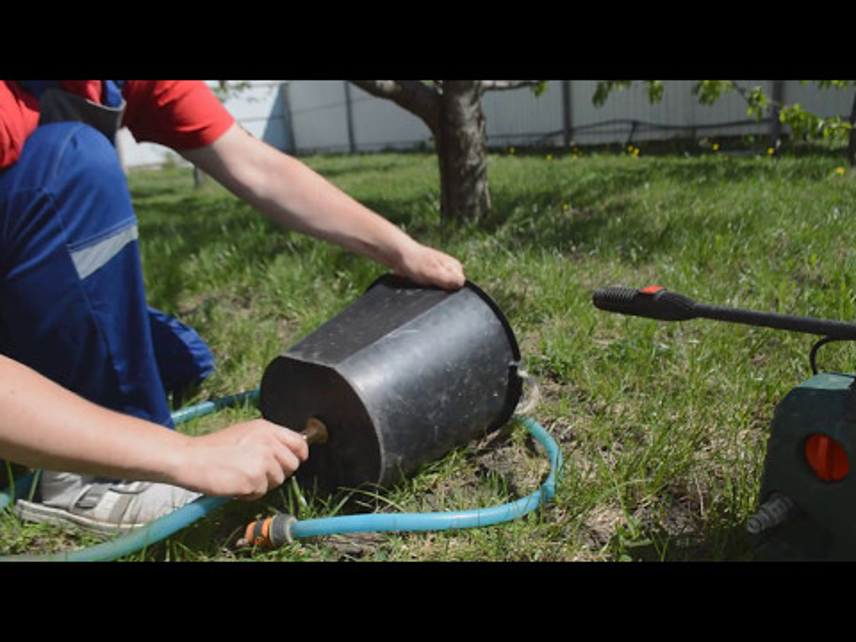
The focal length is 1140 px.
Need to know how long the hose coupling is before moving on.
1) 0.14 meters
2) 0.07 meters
2

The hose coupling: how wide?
0.04 meters.

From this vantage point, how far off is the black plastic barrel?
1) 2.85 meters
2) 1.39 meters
2

